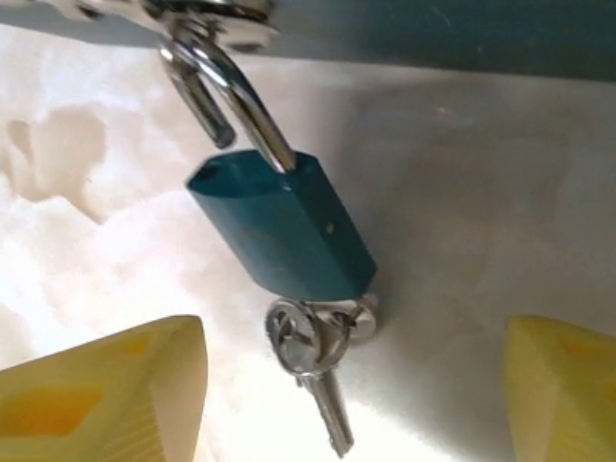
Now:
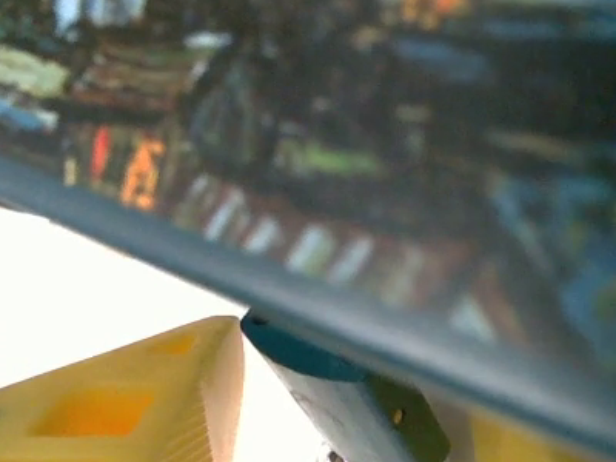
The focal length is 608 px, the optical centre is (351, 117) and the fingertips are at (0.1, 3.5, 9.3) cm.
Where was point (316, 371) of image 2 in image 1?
[249, 192]
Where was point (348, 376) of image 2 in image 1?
[274, 186]
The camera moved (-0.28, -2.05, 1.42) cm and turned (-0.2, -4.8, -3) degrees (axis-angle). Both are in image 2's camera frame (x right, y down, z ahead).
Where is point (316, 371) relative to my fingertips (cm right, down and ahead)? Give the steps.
In image 1: (249, 192)
Lens distortion: small
Without the rotation = (249, 192) rotated by (0.2, 4.8, 3) degrees = (297, 185)
Disparity in y = 185 - 371 = -186 px
Pixels from centre = 185 - 117 = 68 px
Depth = (focal length * move down - pixels from centre * move ahead) / disparity = (608 * (-2.05) - 68 * 1.42) / (-186) = (-1246.4 - 96.56) / (-186) = -1342.96 / (-186) = 7.2 cm
Right of the camera = (x - centre x) * depth / focal length = (316 - 351) * 7.2 / 608 = -0.4 cm
Down from the camera = (y - centre y) * depth / focal length = (371 - 117) * 7.2 / 608 = 3.0 cm
From the fingertips = (right, down, depth) - fingertips = (-0.4, 3.0, 7.2) - (0.1, 3.5, 9.3) = (-0.5, -0.5, -2.1) cm
Is that point where the fingertips would close? maybe
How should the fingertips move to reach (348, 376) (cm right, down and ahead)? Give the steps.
In image 1: (274, 186)
Lens distortion: small
Without the rotation = (274, 186) rotated by (0.2, 4.8, 3) degrees = (322, 181)
Disparity in y = 181 - 376 = -195 px
Pixels from centre = 181 - 117 = 64 px
Depth = (focal length * move down - pixels from centre * move ahead) / disparity = (608 * (-2.05) - 64 * 1.42) / (-195) = (-1246.4 - 90.88) / (-195) = -1337.28 / (-195) = 6.9 cm
Right of the camera = (x - centre x) * depth / focal length = (348 - 351) * 6.9 / 608 = 0.0 cm
Down from the camera = (y - centre y) * depth / focal length = (376 - 117) * 6.9 / 608 = 2.9 cm
From the fingertips = (right, down, depth) - fingertips = (0.0, 2.9, 6.9) - (0.1, 3.5, 9.3) = (-0.1, -0.6, -2.4) cm
Is that point where the fingertips would close? maybe
